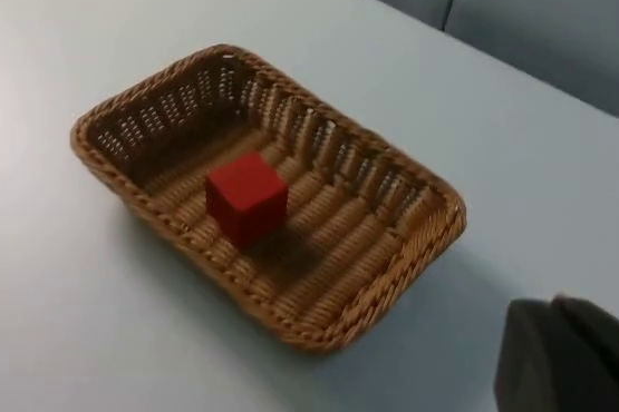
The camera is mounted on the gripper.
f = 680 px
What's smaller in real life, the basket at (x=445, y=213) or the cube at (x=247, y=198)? the cube
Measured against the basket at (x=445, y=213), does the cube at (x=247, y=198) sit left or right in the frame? left
